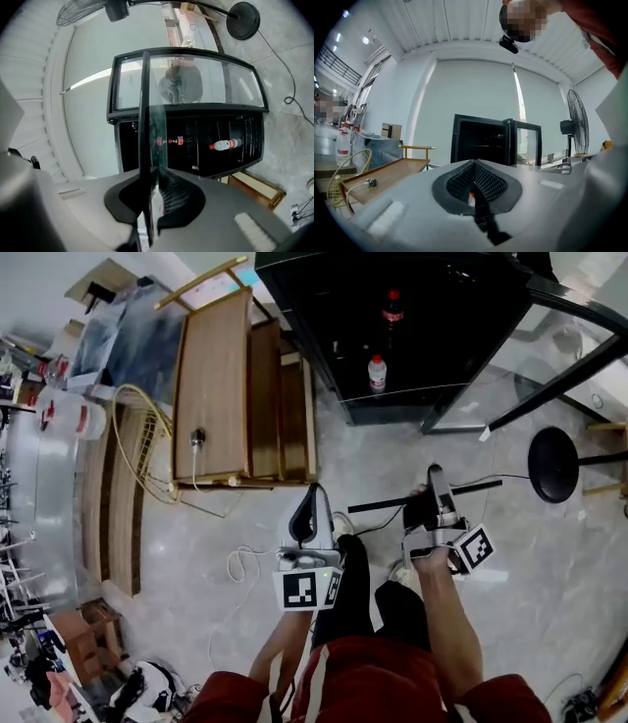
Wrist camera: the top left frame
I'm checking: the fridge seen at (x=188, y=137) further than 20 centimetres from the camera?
Yes.
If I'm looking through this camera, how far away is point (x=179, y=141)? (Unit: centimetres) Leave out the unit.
49.2
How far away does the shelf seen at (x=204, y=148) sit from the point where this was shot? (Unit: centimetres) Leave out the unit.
61.4
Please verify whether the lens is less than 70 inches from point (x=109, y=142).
Yes.
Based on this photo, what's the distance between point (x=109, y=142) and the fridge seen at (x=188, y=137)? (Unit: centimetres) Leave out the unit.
105.6
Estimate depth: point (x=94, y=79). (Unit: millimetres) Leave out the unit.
891
